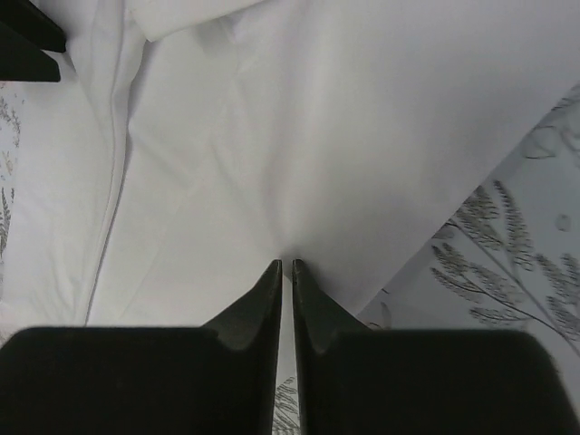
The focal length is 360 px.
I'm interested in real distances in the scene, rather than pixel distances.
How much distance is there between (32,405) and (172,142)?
0.161 metres

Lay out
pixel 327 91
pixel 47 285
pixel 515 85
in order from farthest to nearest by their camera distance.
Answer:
1. pixel 47 285
2. pixel 327 91
3. pixel 515 85

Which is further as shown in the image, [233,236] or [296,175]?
[233,236]

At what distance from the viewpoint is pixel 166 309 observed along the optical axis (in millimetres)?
203

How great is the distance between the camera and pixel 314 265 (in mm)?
146

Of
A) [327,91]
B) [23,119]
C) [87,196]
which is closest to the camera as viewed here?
[327,91]

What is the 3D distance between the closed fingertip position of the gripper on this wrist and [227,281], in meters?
0.040

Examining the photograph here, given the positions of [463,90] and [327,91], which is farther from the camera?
[327,91]

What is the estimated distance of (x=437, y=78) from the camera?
109mm

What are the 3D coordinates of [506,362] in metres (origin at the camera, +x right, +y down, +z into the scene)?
(0.019, 0.013, 0.032)

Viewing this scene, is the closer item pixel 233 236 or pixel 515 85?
pixel 515 85

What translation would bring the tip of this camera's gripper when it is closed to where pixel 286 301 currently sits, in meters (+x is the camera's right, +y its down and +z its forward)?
(0.000, 0.016, 0.007)

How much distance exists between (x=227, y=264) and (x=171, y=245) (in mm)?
40

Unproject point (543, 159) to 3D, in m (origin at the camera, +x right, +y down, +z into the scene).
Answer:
(0.072, -0.018, 0.100)

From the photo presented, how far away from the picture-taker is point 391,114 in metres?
0.118

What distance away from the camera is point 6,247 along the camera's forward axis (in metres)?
0.311

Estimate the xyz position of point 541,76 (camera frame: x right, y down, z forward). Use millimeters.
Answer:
(69, -40, 96)

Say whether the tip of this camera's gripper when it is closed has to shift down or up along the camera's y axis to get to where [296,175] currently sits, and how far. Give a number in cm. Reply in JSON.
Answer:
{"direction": "up", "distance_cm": 3.7}

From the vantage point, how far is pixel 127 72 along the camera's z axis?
0.591 feet

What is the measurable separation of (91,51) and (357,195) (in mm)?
170

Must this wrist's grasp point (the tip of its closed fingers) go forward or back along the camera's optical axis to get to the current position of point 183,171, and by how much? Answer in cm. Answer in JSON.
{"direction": "forward", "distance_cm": 2.7}

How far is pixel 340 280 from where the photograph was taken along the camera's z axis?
5.63 inches

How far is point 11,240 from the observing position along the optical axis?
303mm

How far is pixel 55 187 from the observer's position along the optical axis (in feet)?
0.823

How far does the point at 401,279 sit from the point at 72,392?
11.7 cm

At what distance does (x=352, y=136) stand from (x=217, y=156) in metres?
0.064

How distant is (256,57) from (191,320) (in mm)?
136
